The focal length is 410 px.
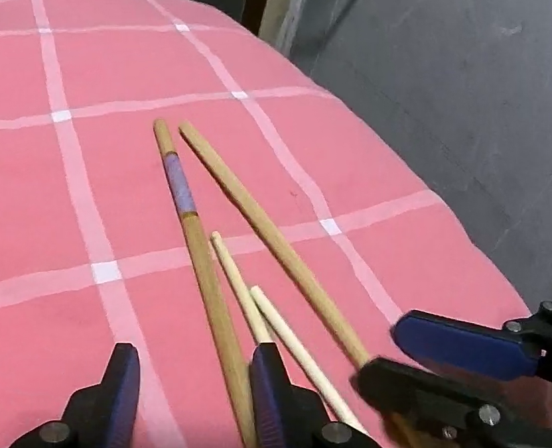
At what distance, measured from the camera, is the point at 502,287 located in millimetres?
206

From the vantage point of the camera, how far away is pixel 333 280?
0.17m

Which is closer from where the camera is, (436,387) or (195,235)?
(436,387)

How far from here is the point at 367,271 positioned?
0.18 metres

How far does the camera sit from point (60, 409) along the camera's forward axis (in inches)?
3.86

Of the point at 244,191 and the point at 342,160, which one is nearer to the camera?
the point at 244,191

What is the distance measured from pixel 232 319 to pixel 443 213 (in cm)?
15.7

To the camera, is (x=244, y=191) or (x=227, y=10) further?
(x=227, y=10)

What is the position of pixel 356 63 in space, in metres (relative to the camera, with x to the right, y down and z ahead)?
(0.194, -0.359, 0.864)

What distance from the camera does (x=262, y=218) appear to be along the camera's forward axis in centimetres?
17.4

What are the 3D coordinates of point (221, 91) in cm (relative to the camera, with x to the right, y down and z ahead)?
(-3.1, -8.2, 24.1)

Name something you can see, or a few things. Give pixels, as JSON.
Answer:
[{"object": "purple band", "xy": [180, 193]}]

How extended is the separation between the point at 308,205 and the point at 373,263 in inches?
1.65

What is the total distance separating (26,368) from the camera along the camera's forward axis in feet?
0.33

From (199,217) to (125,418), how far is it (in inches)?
3.71

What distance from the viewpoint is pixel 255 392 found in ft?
0.37

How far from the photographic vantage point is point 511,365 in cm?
12.9

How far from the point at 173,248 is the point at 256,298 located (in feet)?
0.12
